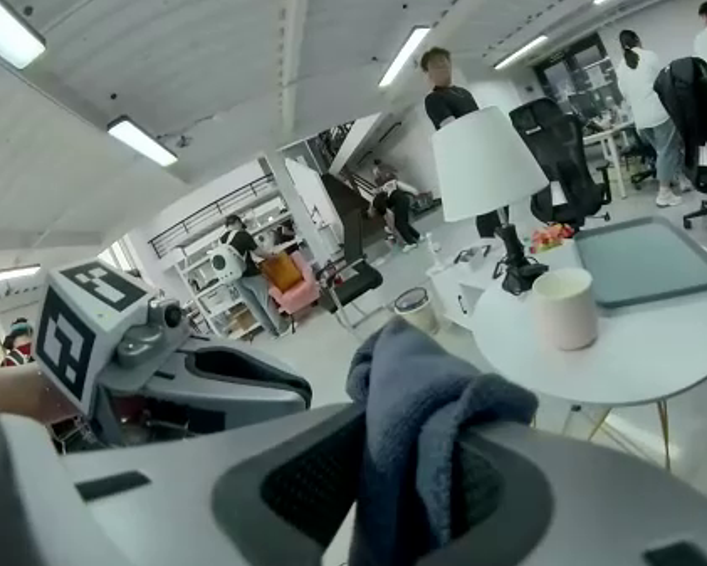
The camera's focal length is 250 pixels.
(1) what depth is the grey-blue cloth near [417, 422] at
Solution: ~7.6 cm
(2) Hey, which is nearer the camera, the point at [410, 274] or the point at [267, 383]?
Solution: The point at [267, 383]
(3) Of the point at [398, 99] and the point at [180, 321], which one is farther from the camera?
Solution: The point at [398, 99]
